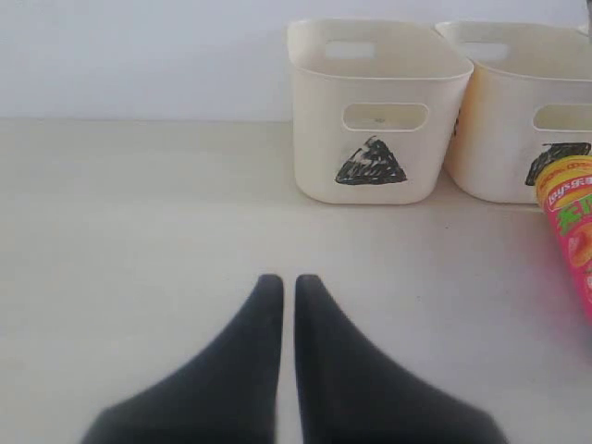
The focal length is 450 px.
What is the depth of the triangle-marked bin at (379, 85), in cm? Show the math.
Physical size ≈ 15.3 cm
Edge pixels: (293, 111), (457, 111)
Apparent size = 457 − 293 = 164 px
Depth = focal length × physical size / apparent size = 450 × 15.3 / 164 = 42.0 cm
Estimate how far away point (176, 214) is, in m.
0.46
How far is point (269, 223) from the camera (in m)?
0.45
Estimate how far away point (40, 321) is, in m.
0.34
